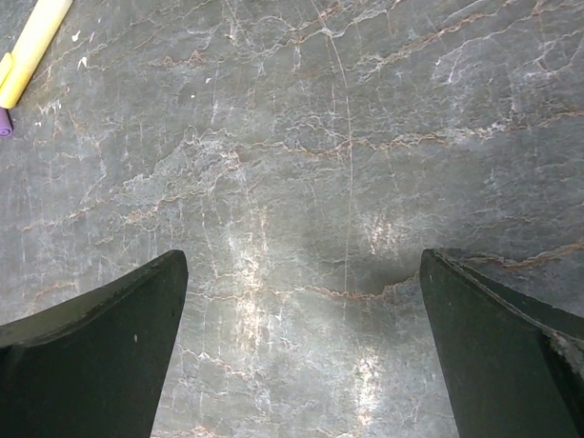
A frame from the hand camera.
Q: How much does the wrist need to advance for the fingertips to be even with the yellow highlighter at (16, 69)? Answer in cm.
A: Roughly 20.9 centimetres.
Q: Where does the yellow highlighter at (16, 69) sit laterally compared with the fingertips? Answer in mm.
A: About 229 millimetres left, I think.
